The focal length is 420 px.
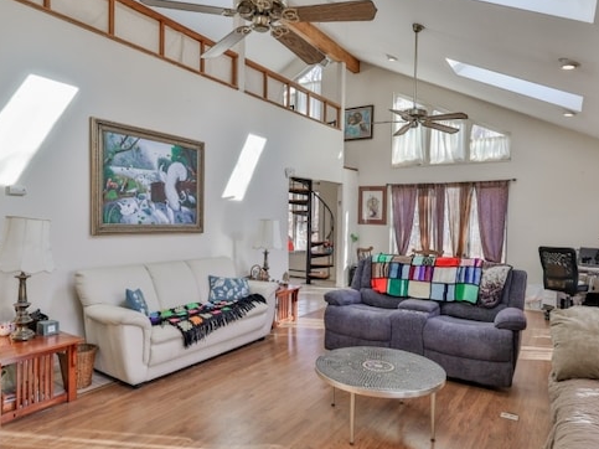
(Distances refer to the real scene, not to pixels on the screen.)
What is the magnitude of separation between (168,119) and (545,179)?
614cm

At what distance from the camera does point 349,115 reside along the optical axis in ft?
29.9

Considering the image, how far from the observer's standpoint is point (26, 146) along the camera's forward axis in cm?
332

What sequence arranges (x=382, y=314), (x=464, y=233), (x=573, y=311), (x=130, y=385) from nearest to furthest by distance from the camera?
(x=573, y=311) → (x=130, y=385) → (x=382, y=314) → (x=464, y=233)

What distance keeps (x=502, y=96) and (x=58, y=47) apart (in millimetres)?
5533

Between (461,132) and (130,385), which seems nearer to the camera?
(130,385)

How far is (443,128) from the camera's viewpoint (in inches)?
222

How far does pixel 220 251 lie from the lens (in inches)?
206

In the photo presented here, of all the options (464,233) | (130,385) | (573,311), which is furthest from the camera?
(464,233)

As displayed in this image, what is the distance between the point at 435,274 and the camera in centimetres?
430

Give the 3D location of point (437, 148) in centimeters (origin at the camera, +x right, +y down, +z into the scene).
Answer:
(265, -147, 808)

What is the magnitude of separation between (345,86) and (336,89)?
0.22 m

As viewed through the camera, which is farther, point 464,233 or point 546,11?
point 464,233

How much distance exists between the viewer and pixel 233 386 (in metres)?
3.44

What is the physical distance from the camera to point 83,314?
372cm

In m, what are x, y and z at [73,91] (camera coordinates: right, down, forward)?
(-1.99, -1.18, 3.63)

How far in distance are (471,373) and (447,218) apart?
4791 mm

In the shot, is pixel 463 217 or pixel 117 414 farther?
pixel 463 217

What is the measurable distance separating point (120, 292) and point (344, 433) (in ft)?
7.47

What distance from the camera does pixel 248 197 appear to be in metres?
5.62

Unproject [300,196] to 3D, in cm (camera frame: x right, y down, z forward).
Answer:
(2, -61, 914)

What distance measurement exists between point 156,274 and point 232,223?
151 centimetres

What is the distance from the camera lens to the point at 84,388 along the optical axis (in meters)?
3.28
